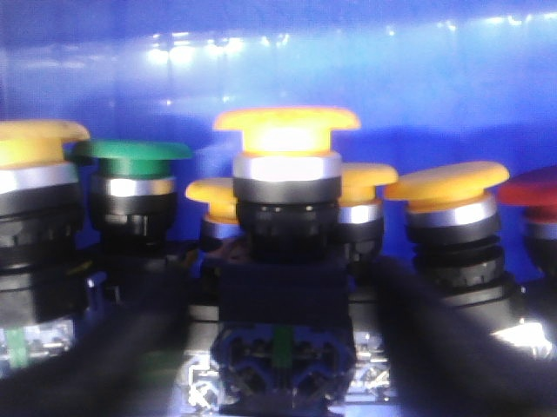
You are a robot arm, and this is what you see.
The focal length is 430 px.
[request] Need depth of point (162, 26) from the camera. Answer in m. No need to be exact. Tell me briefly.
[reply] The range from the camera to point (162, 26) is 0.17m.
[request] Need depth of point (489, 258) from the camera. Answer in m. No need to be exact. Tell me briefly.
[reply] The range from the camera to point (489, 258) is 0.14m.
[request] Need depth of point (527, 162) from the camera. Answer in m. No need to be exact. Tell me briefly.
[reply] The range from the camera to point (527, 162) is 0.16m.
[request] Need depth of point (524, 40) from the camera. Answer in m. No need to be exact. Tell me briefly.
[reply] The range from the camera to point (524, 40) is 0.16m.
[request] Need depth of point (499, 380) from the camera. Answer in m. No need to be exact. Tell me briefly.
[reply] The range from the camera to point (499, 380) is 0.06m.
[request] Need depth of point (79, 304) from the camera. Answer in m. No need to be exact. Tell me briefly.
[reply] The range from the camera to point (79, 304) is 0.12m.
